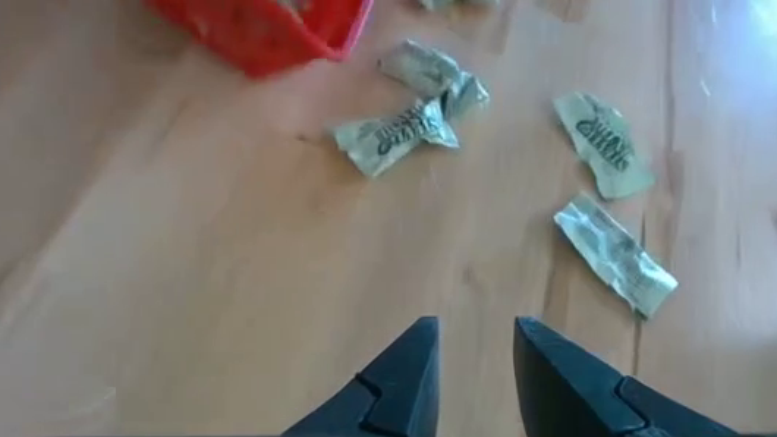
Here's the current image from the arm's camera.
If the pale green packet at (x=595, y=123) were picked up and set down at the red bin at (x=266, y=37), it would have traveled across the image to the left.
With the camera unmoved, the horizontal direction the small pale packet at (x=609, y=248) must move in to be centred is left.
Vertical direction of the red bin at (x=266, y=37) from the pale green packet at (x=595, y=123) in the frame: up
The small pale packet at (x=609, y=248) is the target; the vertical direction the red bin at (x=266, y=37) needs to travel in the image is down.
